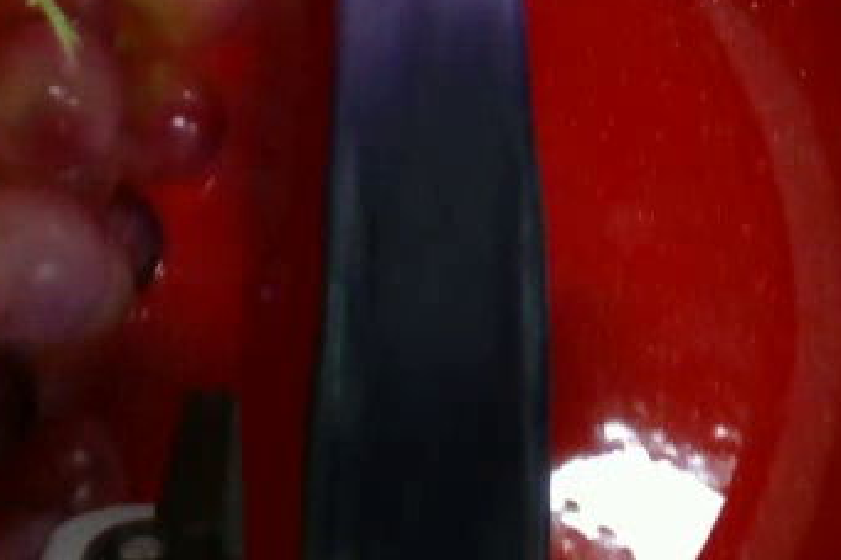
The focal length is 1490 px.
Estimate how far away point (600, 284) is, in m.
0.260
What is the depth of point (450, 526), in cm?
21.1
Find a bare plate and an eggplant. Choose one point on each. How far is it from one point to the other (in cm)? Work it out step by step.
Bare plate: at (815, 149), depth: about 25.7 cm
Eggplant: at (425, 270), depth: about 21.5 cm
Gap in the image plane: about 7.2 cm
Depth gap = 25.7 - 21.5 = 4.2 cm
Total distance = sqrt(gap in the image plane^2 + depth gap^2) = sqrt(7.2^2 + 4.2^2) = 8.3 cm
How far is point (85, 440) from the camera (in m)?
0.231
